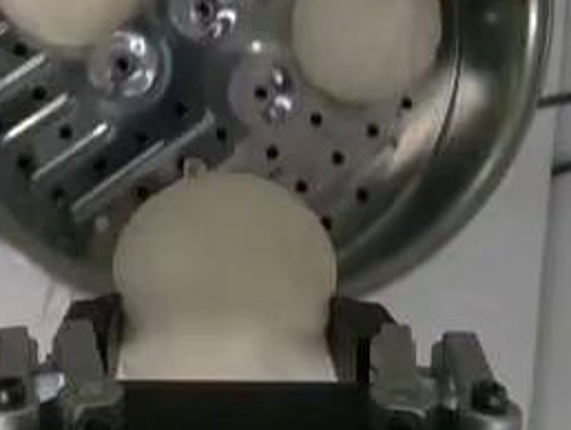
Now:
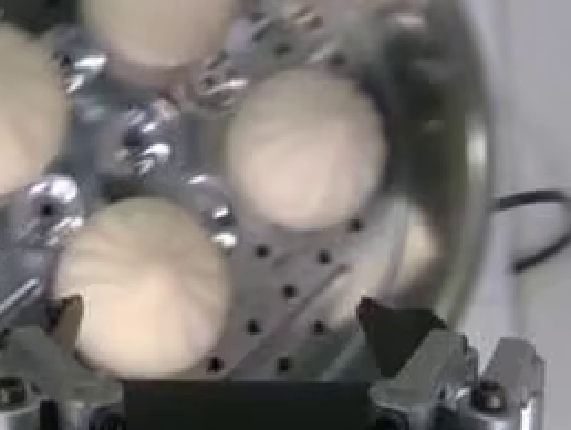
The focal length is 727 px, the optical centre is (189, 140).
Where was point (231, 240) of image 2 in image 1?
[287, 106]
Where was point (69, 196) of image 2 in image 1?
[143, 51]
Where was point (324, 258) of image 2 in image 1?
[372, 131]
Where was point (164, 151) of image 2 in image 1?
[234, 18]
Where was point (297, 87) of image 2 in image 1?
out of view
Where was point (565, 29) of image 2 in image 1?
out of view
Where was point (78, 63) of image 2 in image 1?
out of view
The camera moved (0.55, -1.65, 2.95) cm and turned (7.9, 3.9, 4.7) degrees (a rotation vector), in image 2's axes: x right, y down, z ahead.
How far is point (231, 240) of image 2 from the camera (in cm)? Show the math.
Same point in image 1: (287, 106)
Lens distortion: small
With the camera's turn undone = (287, 106) rotated by (-7.9, -3.9, -4.7) degrees = (238, 200)
Parallax in y = 200 - 240 = -40 px
Pixels from centre = 200 - 140 = 60 px
Depth = (focal length · move down - pixels from centre · move ahead) / parallax = (727 · (-1.65) - 60 · 2.95) / (-40) = (-1199.55 - 177) / (-40) = -1376.55 / (-40) = 34.4 cm
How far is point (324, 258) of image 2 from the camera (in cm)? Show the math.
Same point in image 1: (372, 131)
Lens distortion: small
With the camera's turn undone = (372, 131) rotated by (-7.9, -3.9, -4.7) degrees = (324, 218)
Parallax in y = 218 - 258 = -40 px
Pixels from centre = 218 - 140 = 78 px
Depth = (focal length · move down - pixels from centre · move ahead) / parallax = (727 · (-1.65) - 78 · 2.95) / (-40) = (-1199.55 - 230.1) / (-40) = -1429.65 / (-40) = 35.7 cm
